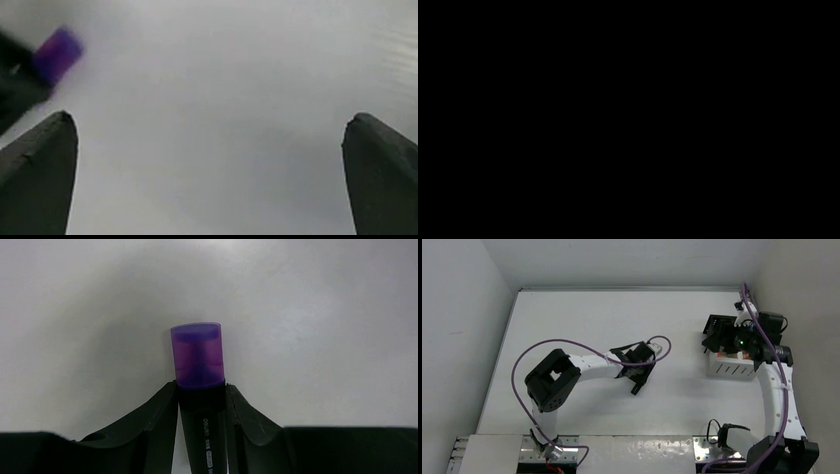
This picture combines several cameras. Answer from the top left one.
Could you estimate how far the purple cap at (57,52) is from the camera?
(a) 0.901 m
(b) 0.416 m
b
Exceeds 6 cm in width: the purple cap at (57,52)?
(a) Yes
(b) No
b
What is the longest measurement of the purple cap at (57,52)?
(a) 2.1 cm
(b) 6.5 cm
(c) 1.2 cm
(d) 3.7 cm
d
